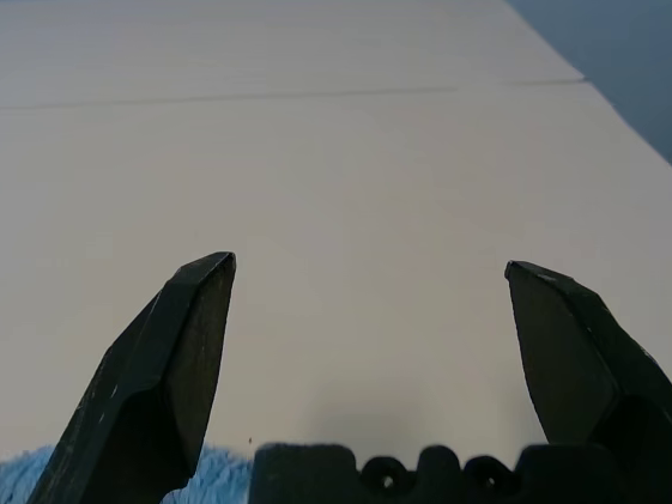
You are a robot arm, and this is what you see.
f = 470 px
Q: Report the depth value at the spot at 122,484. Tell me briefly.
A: Depth: 6.6 cm.
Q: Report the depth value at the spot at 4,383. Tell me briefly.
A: Depth: 22.1 cm.
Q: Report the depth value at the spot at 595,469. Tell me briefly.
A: Depth: 6.1 cm.
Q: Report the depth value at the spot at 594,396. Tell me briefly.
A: Depth: 8.2 cm.
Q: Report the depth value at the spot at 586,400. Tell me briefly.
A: Depth: 8.5 cm.
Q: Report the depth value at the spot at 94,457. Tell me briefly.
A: Depth: 6.1 cm.
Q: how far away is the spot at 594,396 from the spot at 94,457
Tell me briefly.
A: Around 7.9 cm.
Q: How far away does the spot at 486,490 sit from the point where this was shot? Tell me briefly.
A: Estimated at 6.1 cm.
